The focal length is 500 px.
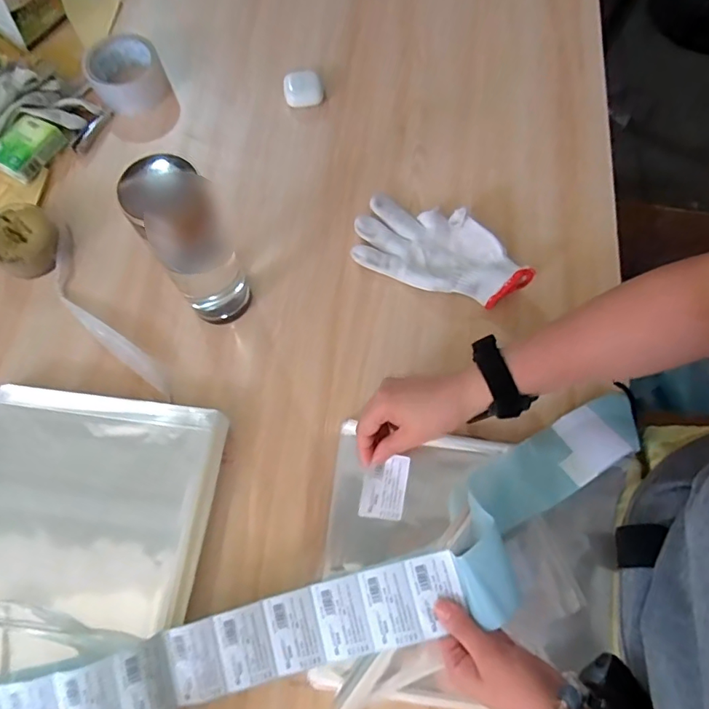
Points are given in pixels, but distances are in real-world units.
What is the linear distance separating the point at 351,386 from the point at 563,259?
27.2cm

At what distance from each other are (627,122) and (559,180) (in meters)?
1.397

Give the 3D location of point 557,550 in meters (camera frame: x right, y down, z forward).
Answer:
(0.183, 0.178, 0.452)

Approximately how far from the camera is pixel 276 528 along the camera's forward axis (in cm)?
46.8

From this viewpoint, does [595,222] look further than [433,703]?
Yes

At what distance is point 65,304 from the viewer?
549mm

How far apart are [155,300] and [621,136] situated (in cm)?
170.2

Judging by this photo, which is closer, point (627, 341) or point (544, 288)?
point (627, 341)

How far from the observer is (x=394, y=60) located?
27.01 inches

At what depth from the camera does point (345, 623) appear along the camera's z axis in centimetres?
41.2

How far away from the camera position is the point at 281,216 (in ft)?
1.899

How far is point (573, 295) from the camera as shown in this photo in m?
0.539

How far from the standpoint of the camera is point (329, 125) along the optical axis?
25.05 inches

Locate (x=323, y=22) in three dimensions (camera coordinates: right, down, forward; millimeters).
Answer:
(-46, -496, 745)

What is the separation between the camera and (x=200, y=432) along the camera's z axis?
478mm

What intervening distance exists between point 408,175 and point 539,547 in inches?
17.11

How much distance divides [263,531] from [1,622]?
0.228 metres

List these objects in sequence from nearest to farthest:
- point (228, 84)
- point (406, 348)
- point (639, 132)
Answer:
1. point (406, 348)
2. point (228, 84)
3. point (639, 132)

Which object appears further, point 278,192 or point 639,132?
point 639,132

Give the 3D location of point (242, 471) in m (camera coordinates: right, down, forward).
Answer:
(-0.110, 0.114, 0.486)

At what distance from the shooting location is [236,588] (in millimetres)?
442

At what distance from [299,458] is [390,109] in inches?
18.00

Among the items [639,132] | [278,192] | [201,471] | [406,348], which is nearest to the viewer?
[201,471]
